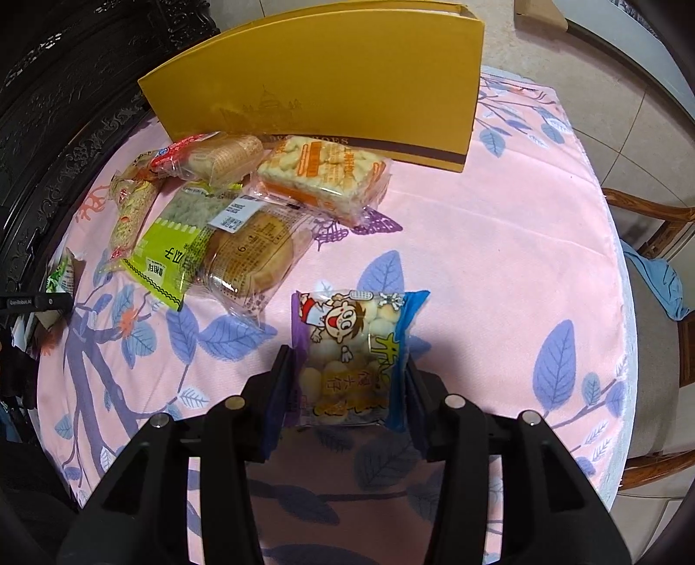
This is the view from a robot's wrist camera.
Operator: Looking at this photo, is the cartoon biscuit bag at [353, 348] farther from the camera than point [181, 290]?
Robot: No.
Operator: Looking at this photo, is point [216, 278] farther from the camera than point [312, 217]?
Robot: No.
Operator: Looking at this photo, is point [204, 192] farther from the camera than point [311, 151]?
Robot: Yes.
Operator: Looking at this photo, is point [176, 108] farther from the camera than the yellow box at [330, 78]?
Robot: Yes.
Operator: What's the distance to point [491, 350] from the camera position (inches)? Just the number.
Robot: 4.8
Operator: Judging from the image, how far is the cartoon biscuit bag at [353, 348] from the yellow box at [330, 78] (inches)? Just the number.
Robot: 6.6
